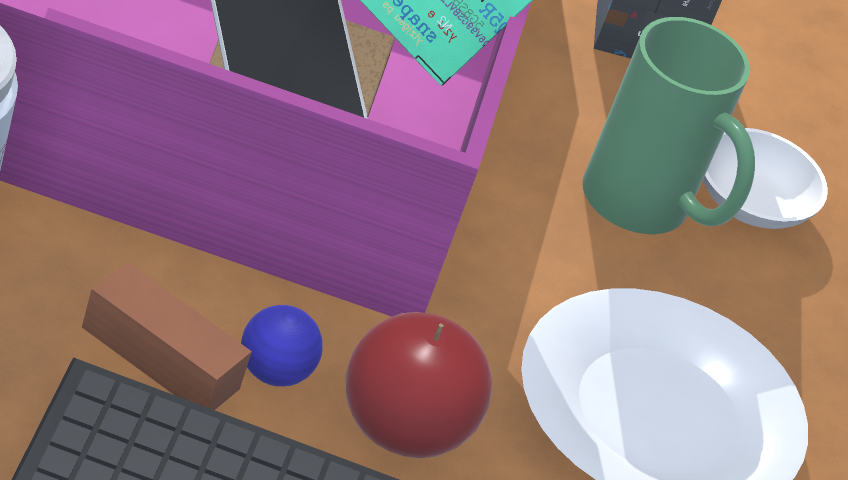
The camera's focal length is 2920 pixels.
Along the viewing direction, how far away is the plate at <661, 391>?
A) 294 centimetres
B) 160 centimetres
B
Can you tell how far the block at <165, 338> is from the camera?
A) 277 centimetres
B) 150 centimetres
B
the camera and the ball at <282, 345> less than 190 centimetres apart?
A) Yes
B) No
A
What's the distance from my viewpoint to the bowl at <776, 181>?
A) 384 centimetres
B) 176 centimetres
B
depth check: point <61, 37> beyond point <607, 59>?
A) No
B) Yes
A
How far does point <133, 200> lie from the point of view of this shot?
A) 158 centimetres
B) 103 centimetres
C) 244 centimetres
A
